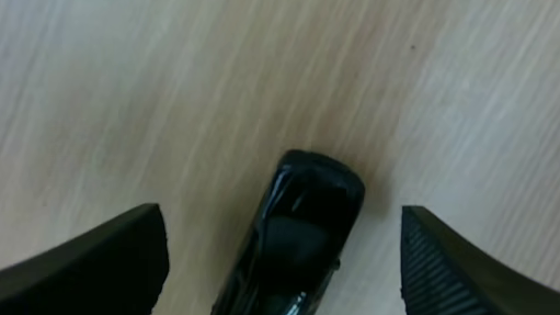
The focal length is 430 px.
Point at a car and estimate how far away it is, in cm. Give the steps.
Position in the image: (287, 259)
Endpoints: (244, 247), (327, 285)
Apparent size = √((327 - 244)² + (285 - 247)²) = 91 px
Physical size ≈ 2.6 cm
Distance = focal length × physical size / apparent size = 430 × 2.6 / 91 = 12.3 cm
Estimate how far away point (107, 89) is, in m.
0.126
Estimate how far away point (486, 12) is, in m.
0.129
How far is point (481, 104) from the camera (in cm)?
13.4
